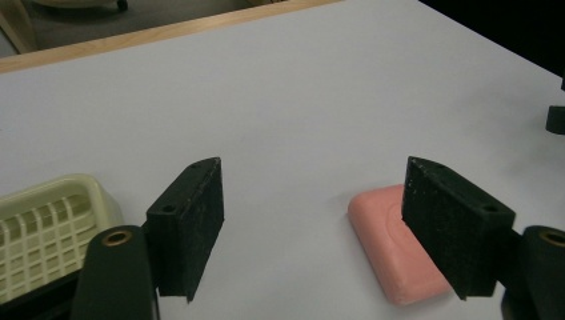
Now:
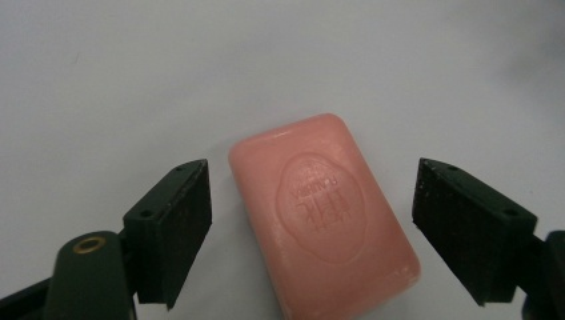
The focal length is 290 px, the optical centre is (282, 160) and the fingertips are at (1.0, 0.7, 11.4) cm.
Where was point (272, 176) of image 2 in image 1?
[382, 212]
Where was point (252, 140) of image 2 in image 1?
[369, 192]
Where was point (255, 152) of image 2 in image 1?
[372, 198]
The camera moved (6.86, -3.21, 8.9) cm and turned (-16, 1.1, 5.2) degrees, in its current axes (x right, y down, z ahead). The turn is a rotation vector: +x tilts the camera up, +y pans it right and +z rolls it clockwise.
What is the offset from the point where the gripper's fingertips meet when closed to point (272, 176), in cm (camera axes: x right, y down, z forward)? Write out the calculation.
In image 1: (382, 212)
Lens distortion: small
Corrected for the turn = (382, 212) rotated by (16, -1.1, -5.2) degrees = (376, 121)
Shift in x = 376 - 272 = 104 px
Pixels from centre = 376 - 282 = 94 px
Depth = (focal length * move right - pixels from centre * move ahead) / shift = (290 * 6.86 - 94 * 8.9) / 104 = (1989.4 - 836.6) / 104 = 1152.8 / 104 = 11.1 cm
Right of the camera = (x - centre x) * depth / focal length = (272 - 282) * 11.1 / 290 = -0.4 cm
Down from the camera = (y - centre y) * depth / focal length = (176 - 160) * 11.1 / 290 = 0.6 cm
From the fingertips = (right, down, depth) - fingertips = (-0.4, 0.6, 11.1) - (1.0, 0.7, 11.4) = (-1.4, -0.1, -0.3) cm
If I closed now, would that point be between the fingertips? yes
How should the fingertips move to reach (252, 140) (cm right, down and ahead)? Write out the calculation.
In image 1: (369, 192)
Lens distortion: small
Corrected for the turn = (369, 192) rotated by (16, -1.1, -5.2) degrees = (363, 103)
Shift in x = 363 - 252 = 111 px
Pixels from centre = 363 - 282 = 81 px
Depth = (focal length * move right - pixels from centre * move ahead) / shift = (290 * 6.86 - 81 * 8.9) / 111 = (1989.4 - 720.9) / 111 = 1268.5 / 111 = 11.4 cm
Right of the camera = (x - centre x) * depth / focal length = (252 - 282) * 11.4 / 290 = -1.2 cm
Down from the camera = (y - centre y) * depth / focal length = (140 - 160) * 11.4 / 290 = -0.8 cm
From the fingertips = (right, down, depth) - fingertips = (-1.2, -0.8, 11.4) - (1.0, 0.7, 11.4) = (-2.2, -1.5, 0.0) cm
If I closed now, would that point be between the fingertips? maybe
